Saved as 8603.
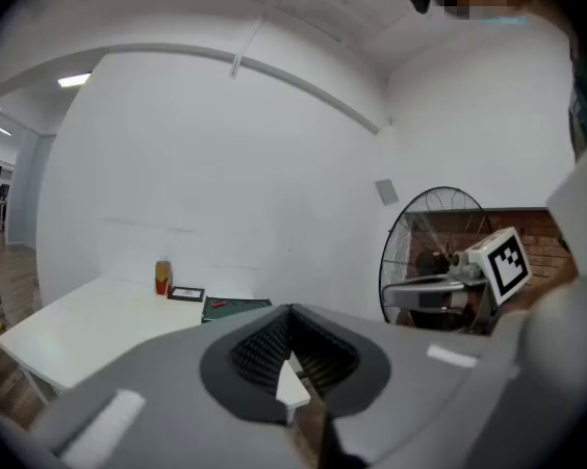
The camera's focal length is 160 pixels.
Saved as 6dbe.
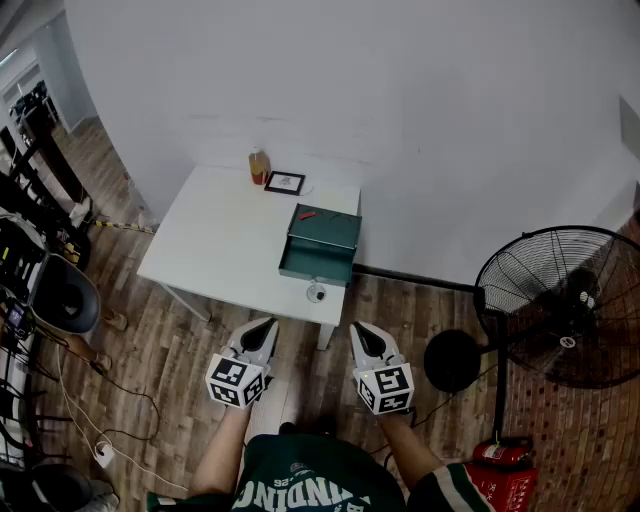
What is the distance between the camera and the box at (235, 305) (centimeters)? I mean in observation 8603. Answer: The depth of the box at (235, 305) is 50.6 cm.
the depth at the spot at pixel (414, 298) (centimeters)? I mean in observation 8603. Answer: Looking through the camera, the spot at pixel (414, 298) is about 15.8 cm away.
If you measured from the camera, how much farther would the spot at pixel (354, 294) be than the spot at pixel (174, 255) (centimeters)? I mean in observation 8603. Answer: Along the optical axis, the spot at pixel (354, 294) is offset behind the spot at pixel (174, 255) by 49.7 cm.
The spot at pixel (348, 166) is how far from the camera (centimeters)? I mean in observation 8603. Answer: The estimated depth of the spot at pixel (348, 166) from the camera is 103.4 cm.
